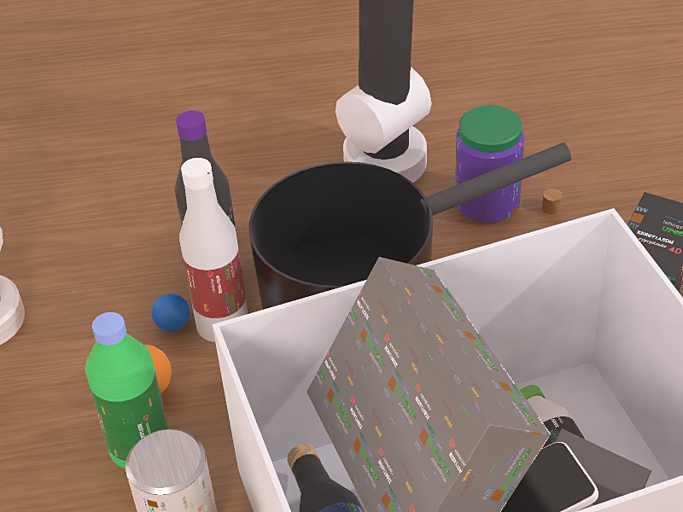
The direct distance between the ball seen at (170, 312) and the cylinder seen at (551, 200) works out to 0.47 meters.
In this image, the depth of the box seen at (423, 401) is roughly 1.02 meters.
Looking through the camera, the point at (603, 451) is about 1.15 meters away.
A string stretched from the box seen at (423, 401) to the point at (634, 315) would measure 0.31 meters.
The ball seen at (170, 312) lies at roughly 1.40 meters from the camera.
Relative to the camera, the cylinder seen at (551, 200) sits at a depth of 1.52 meters.
